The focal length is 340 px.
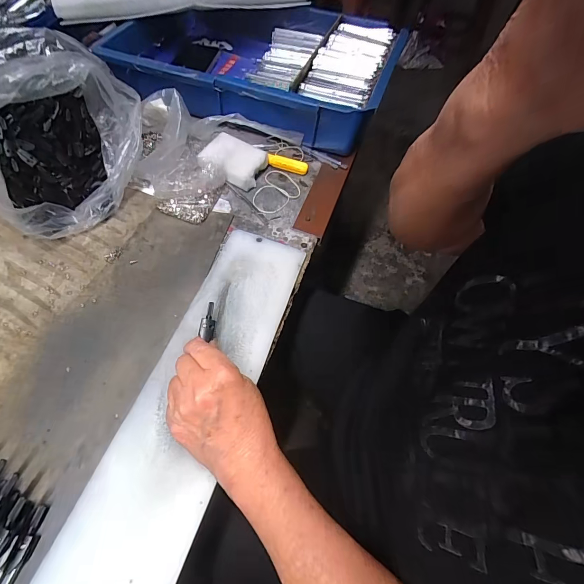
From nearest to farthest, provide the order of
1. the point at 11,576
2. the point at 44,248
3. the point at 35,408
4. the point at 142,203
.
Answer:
the point at 11,576, the point at 35,408, the point at 44,248, the point at 142,203

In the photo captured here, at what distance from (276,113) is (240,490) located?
1.424 ft

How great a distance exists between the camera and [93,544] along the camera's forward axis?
0.776 ft

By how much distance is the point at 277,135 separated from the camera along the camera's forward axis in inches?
18.92

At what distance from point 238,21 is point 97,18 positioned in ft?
0.744

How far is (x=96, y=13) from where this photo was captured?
46.5 cm

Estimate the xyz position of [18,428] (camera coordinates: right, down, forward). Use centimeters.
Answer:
(-23.9, 11.8, 27.0)

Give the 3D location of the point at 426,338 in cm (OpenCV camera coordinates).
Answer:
(10.4, 3.6, 28.3)

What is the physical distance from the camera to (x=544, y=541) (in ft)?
0.525

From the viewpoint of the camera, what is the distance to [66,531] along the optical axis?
239 millimetres

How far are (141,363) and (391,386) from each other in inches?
9.01

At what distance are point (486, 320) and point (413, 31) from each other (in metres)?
1.810

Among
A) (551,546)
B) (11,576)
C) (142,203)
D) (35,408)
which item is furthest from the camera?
(142,203)

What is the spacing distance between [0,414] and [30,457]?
51 millimetres

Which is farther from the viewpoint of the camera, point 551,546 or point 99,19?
point 99,19

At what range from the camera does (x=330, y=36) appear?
0.509 metres

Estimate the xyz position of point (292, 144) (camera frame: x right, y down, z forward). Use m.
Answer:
(-0.004, -0.215, 0.488)

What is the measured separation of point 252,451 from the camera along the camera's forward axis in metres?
0.249

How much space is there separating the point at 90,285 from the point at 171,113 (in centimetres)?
24.7

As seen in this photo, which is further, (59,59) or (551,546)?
(59,59)

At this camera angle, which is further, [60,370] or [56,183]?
[56,183]

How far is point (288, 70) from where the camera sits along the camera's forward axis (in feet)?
1.890

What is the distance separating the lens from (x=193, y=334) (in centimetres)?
32.4
